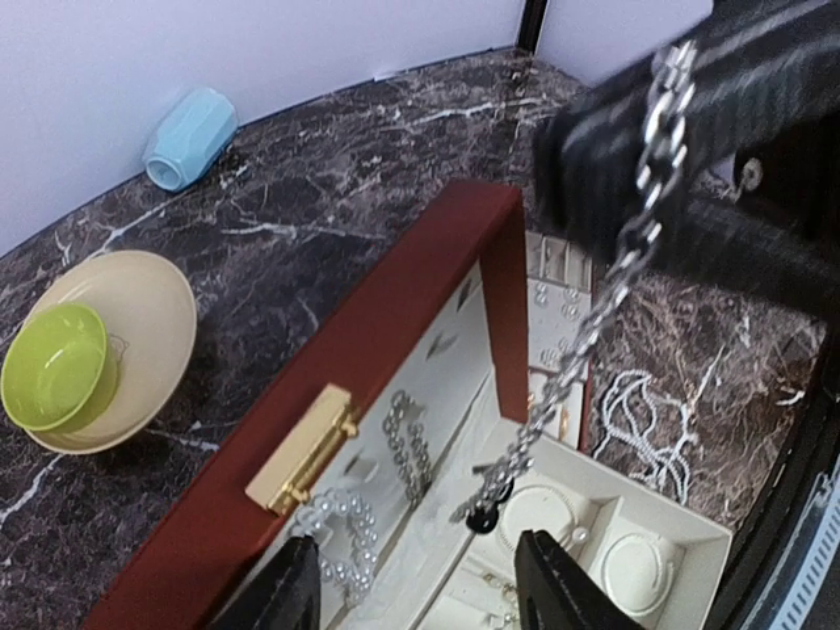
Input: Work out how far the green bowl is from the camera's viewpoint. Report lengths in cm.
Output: It's about 30.6 cm away.
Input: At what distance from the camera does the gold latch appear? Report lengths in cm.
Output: It's about 9.0 cm away.
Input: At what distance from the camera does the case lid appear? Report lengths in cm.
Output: Roughly 8.6 cm.
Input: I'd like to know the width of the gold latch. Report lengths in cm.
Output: That'd be about 1.1 cm.
